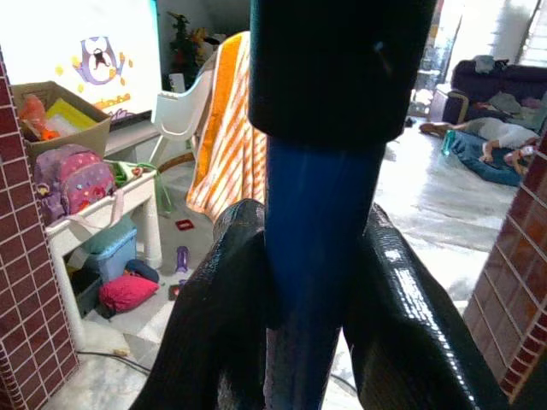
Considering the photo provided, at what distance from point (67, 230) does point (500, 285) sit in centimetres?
96.6

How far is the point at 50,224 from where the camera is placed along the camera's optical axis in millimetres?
880

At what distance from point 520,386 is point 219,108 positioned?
1.04m

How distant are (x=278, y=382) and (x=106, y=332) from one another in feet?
3.89

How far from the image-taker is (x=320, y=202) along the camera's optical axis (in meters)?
0.06

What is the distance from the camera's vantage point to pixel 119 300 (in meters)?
1.14

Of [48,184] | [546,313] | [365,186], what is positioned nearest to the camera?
[365,186]

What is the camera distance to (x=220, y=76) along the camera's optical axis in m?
1.13

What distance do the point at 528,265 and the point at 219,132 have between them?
94.8 cm

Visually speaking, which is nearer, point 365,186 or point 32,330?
point 365,186

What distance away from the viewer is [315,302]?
0.240ft

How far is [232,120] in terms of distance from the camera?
119.0 cm

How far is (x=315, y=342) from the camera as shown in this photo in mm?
83

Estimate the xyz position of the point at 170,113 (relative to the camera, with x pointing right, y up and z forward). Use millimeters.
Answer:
(-369, 316, 1240)

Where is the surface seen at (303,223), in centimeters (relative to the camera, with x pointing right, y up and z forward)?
(0.6, -0.4, 6.2)

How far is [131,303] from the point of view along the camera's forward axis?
116.4cm

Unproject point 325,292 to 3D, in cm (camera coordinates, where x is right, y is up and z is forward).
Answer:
(1.1, -1.9, 7.1)

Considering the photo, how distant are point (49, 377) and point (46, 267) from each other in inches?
11.93

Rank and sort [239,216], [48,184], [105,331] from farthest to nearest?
1. [105,331]
2. [48,184]
3. [239,216]

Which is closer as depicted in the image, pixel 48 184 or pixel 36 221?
pixel 36 221

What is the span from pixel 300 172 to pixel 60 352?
1.09 m

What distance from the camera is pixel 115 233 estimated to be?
1234 millimetres

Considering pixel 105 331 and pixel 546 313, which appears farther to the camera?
pixel 105 331
